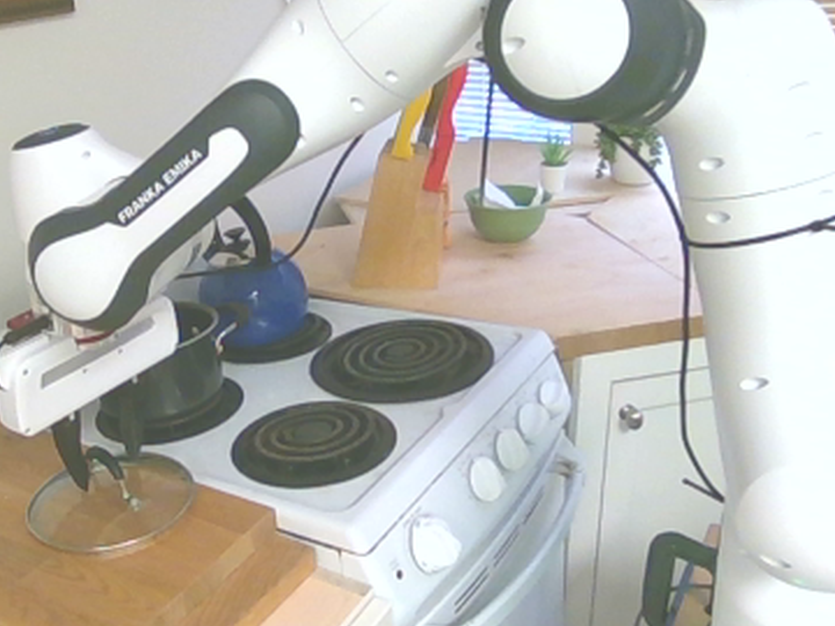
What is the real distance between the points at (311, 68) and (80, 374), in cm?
38.6
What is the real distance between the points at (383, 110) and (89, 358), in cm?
38.2
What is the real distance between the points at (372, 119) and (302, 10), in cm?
8.8
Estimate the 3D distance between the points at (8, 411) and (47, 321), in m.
0.087
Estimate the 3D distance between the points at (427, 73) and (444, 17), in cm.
4.3
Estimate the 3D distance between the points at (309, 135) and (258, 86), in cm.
4.8
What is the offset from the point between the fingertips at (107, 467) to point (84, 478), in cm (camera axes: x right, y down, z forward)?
-1.5, 0.6, -3.8
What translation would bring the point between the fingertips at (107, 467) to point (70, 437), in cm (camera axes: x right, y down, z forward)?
-2.1, -3.8, -6.5
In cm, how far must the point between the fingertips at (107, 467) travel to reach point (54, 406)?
12.5
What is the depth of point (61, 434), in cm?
87.7
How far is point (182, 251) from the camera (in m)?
0.751
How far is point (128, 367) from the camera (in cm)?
90.7
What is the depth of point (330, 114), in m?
0.634
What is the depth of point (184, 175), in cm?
64.4
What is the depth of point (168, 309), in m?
0.924
